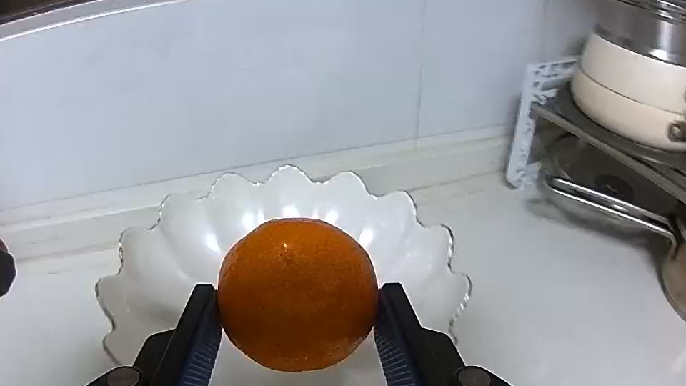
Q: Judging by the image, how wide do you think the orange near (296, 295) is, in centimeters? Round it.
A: 4cm
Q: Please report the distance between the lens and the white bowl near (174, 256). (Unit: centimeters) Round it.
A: 39cm
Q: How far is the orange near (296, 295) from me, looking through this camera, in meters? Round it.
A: 0.10m
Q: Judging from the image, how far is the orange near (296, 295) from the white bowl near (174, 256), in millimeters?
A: 313mm
